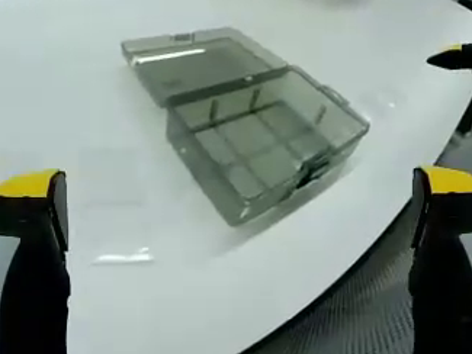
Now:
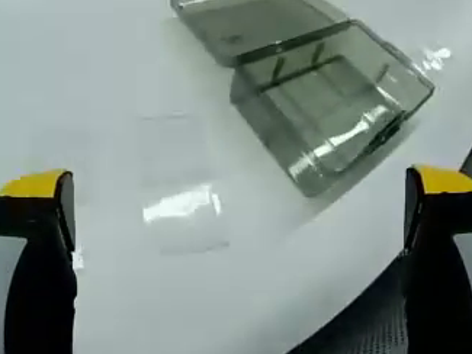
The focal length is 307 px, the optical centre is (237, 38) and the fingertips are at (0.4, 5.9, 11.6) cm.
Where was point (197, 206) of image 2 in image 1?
[130, 230]
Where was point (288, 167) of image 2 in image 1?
[214, 199]
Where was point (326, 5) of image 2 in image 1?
[267, 53]
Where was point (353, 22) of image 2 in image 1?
[290, 68]
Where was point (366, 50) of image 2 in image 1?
[305, 94]
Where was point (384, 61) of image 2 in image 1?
[321, 104]
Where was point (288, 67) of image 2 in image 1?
[224, 110]
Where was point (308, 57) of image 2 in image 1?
[246, 101]
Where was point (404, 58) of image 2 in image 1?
[342, 101]
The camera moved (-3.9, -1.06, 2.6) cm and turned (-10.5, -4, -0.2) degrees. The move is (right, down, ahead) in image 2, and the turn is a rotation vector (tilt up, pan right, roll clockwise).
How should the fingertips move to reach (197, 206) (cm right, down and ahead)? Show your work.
In image 1: (130, 230)
Lens distortion: too large to triangulate
Depth by eye: about 17.9 cm
Right of the camera: about -2.6 cm
Down from the camera: about 11.1 cm
Offset = (right, down, depth) - fingertips = (-2.6, 11.1, 17.9) - (0.4, 5.9, 11.6) = (-3.0, 5.2, 6.3) cm
Between the fingers? no
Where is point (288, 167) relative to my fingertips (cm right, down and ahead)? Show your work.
In image 1: (214, 199)
Lens distortion: too large to triangulate
Depth by eye: about 20.5 cm
Right of the camera: about 3.7 cm
Down from the camera: about 9.3 cm
Offset = (right, down, depth) - fingertips = (3.7, 9.3, 20.5) - (0.4, 5.9, 11.6) = (3.3, 3.4, 8.9) cm
Between the fingers? no
